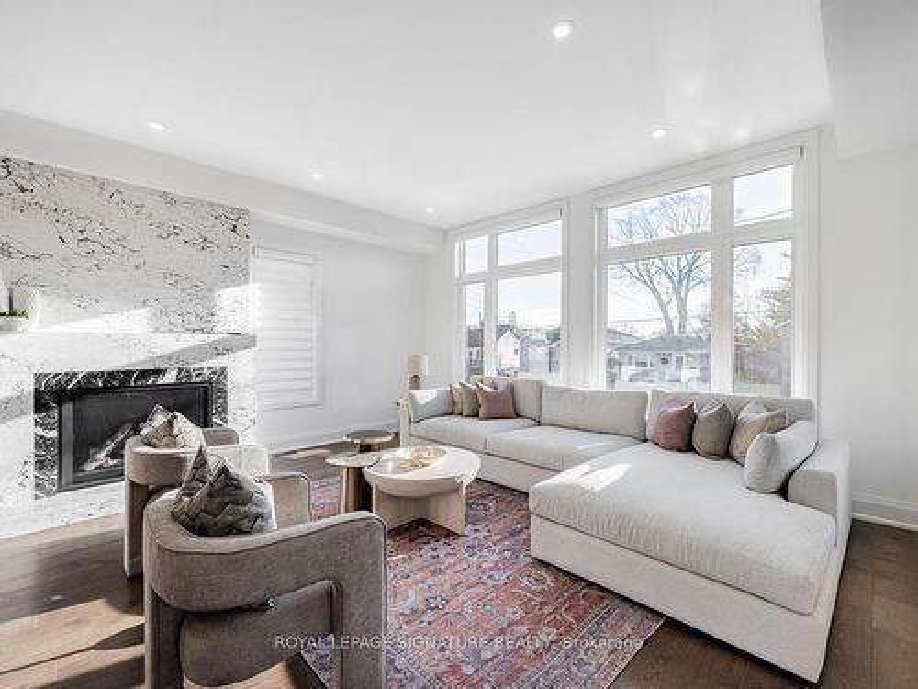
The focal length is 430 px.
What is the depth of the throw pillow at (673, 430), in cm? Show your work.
Edges: (678, 405), (678, 451)
Physical size ~ 33.1 cm
Size in pixels = 451 - 405 = 46 px
Distance from the camera = focal length * physical size / size in pixels = 430 * 33.1 / 46 = 309.4 cm
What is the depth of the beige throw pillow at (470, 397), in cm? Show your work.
Edges: (467, 382), (471, 417)
Physical size ~ 35.7 cm
Size in pixels = sqrt((471 - 467)**2 + (417 - 382)**2) = 35 px
Distance from the camera = focal length * physical size / size in pixels = 430 * 35.7 / 35 = 438.6 cm
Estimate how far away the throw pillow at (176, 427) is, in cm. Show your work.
Edges: (144, 422), (204, 443)
Physical size ~ 35.1 cm
Size in pixels = sqrt((204 - 144)**2 + (443 - 422)**2) = 64 px
Distance from the camera = focal length * physical size / size in pixels = 430 * 35.1 / 64 = 235.8 cm
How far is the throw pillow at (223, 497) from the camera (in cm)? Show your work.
Edges: (171, 511), (273, 511)
Physical size ~ 31.5 cm
Size in pixels = 273 - 171 = 102 px
Distance from the camera = focal length * physical size / size in pixels = 430 * 31.5 / 102 = 132.8 cm
